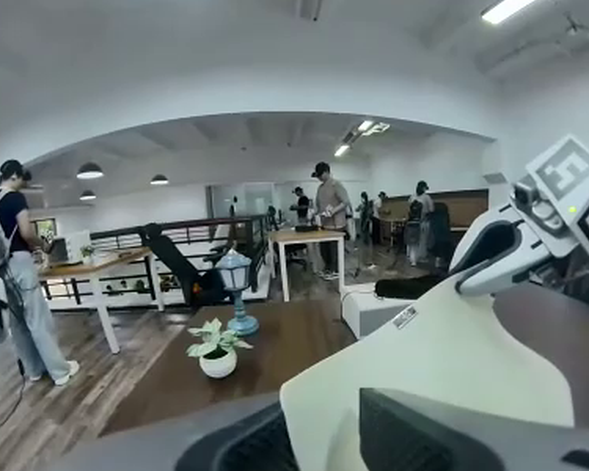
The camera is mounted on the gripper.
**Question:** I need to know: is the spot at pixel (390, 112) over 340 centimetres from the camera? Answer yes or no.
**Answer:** No.

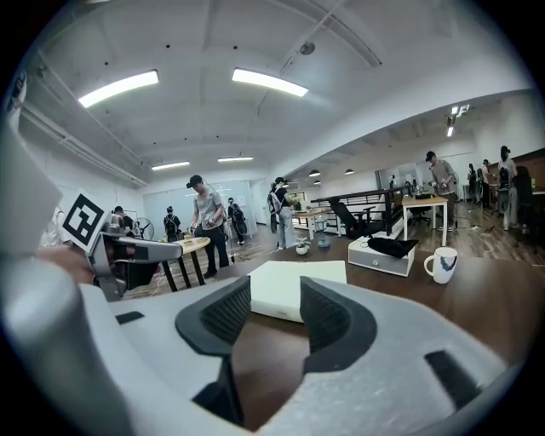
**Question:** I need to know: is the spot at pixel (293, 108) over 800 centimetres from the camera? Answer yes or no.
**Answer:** No.

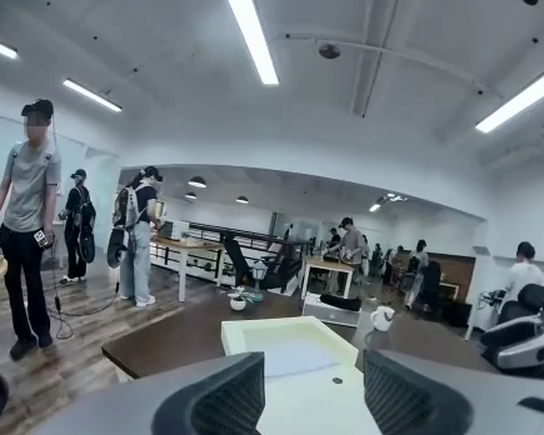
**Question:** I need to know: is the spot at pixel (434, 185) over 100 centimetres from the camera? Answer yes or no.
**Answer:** Yes.

